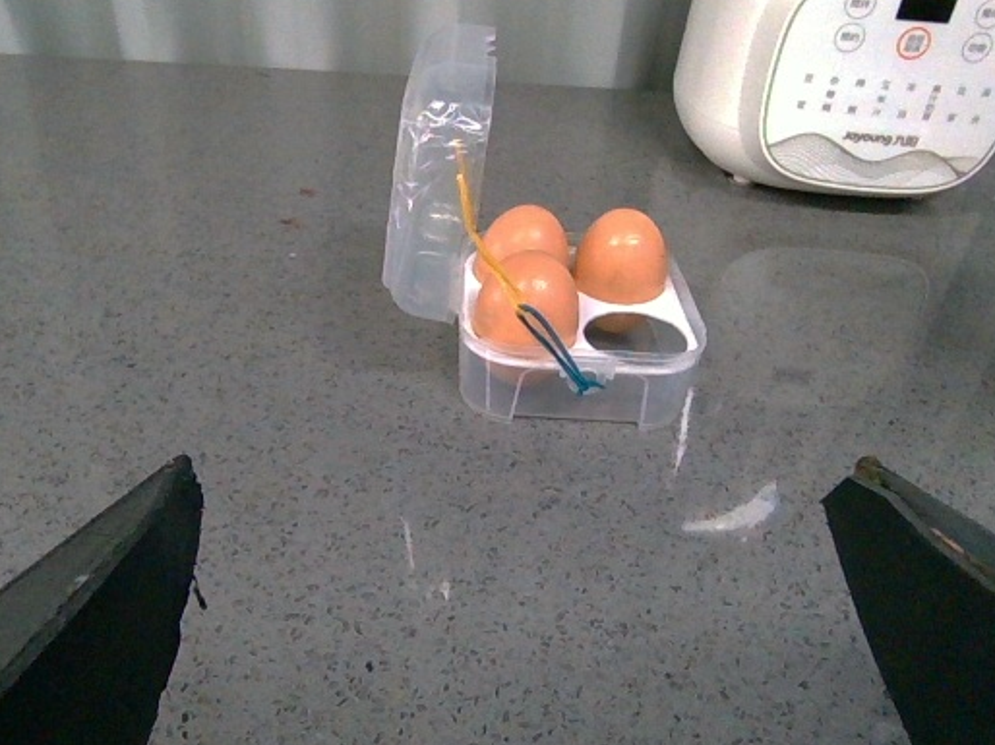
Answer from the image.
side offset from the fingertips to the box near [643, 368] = right by 3 inches
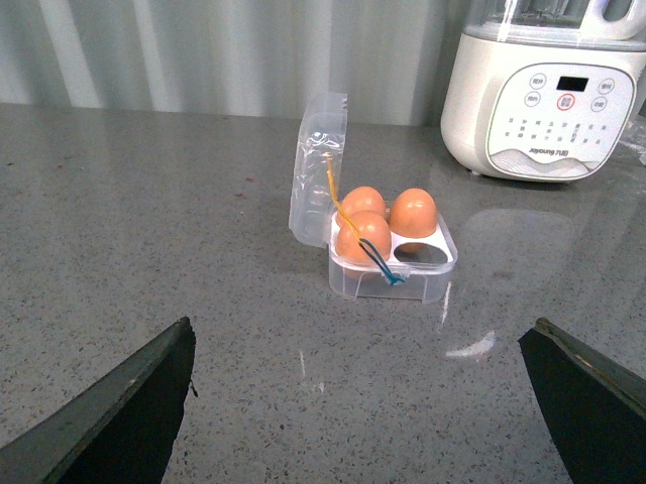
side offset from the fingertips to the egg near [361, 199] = right by 1 inch
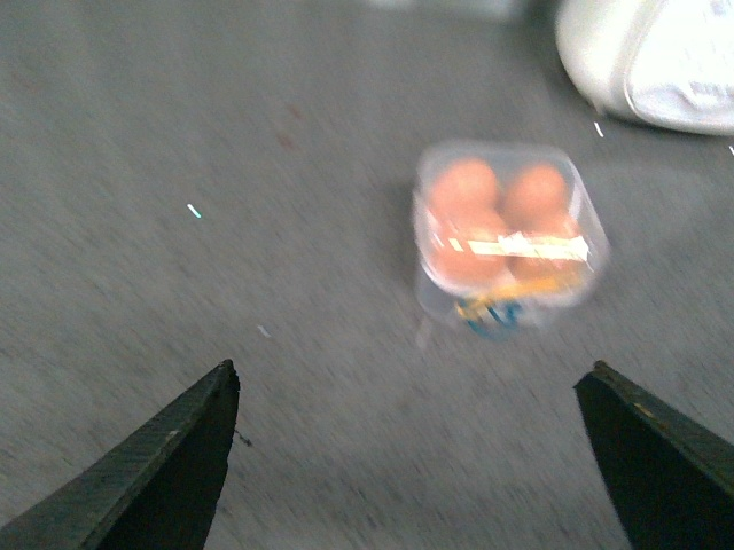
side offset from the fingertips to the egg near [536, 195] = right by 4 inches
